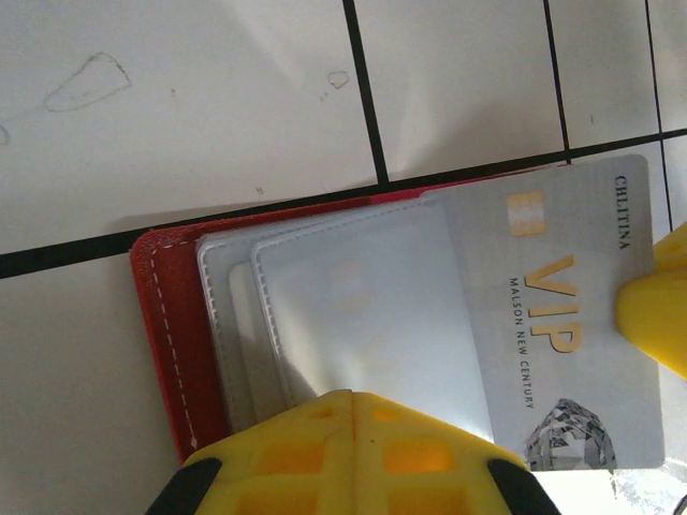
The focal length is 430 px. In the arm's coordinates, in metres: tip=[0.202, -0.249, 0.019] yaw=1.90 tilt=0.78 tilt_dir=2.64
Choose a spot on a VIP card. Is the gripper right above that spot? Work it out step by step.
VIP card: at (547, 323)
Spot straight below the gripper: (319, 401)
Offset right in the image ≈ 0.053 m
Offset up in the image ≈ 0.018 m
Image right, in the arm's axes = (cos(yaw), sin(yaw)) = (cos(1.90), sin(1.90)) = (-0.323, 0.946)
Image up, in the arm's axes = (-sin(yaw), cos(yaw)) = (-0.946, -0.323)
Move = offset right · image right + offset up · image up = 0.053 · (-0.323, 0.946) + 0.018 · (-0.946, -0.323) = (-0.034, 0.044) m
Goal = tip + move = (0.202, -0.249) + (-0.034, 0.044) = (0.168, -0.205) m
Distance to move = √((-0.034)² + 0.044²) = 0.056 m
Lined up (within 0.02 m)? 0.056 ≥ 0.02, so no
